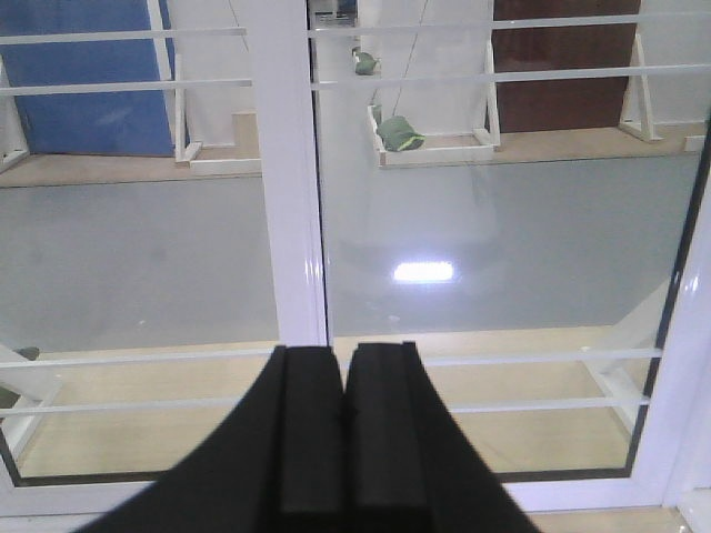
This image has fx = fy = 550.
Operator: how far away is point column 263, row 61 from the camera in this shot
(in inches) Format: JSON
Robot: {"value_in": 27.6}
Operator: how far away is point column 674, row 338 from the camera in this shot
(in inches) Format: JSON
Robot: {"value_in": 35.8}
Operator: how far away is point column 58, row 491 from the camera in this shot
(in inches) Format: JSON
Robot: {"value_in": 41.9}
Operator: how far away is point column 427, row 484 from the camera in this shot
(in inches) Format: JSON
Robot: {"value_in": 3.1}
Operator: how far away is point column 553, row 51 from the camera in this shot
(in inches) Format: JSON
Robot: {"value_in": 28.1}
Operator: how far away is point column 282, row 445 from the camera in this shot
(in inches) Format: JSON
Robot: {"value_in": 3.3}
